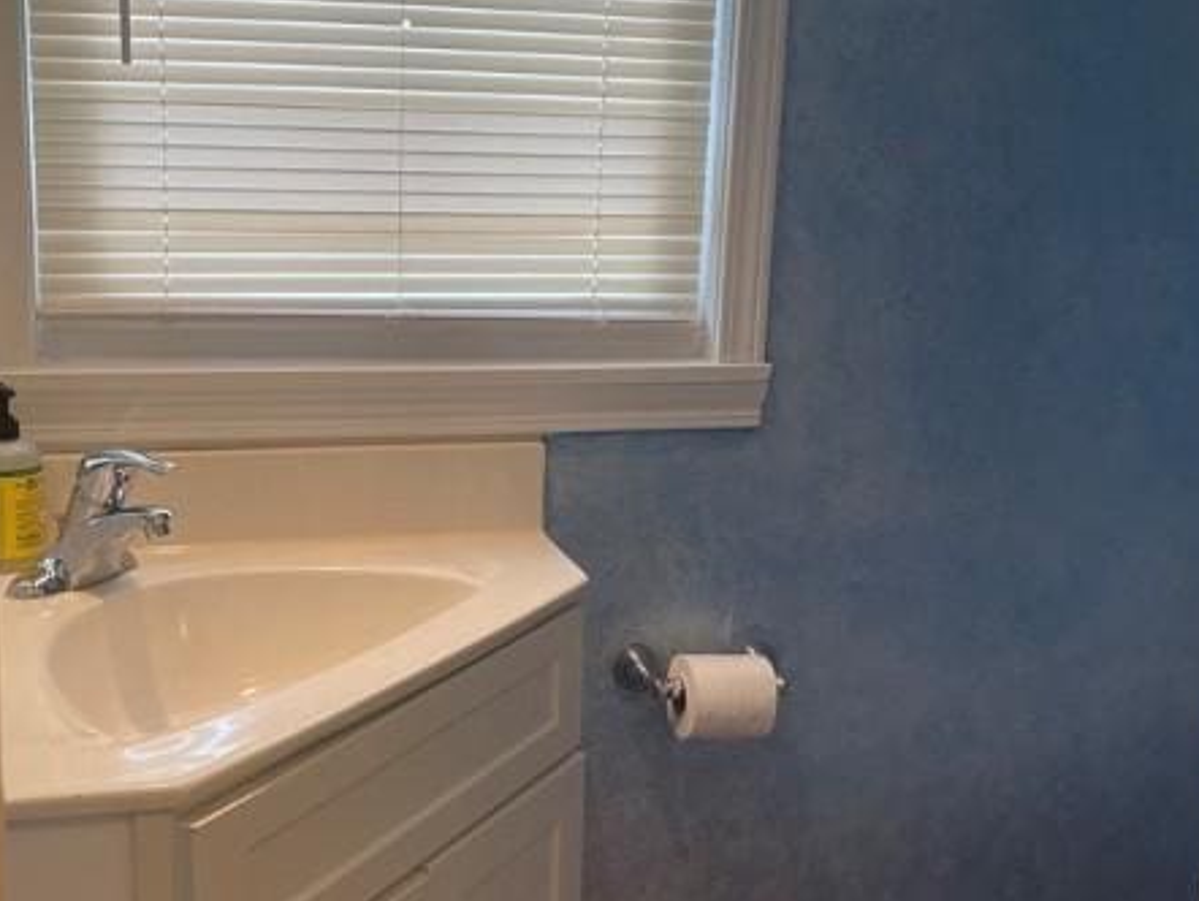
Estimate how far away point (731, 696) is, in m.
1.723
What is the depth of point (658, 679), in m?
1.799
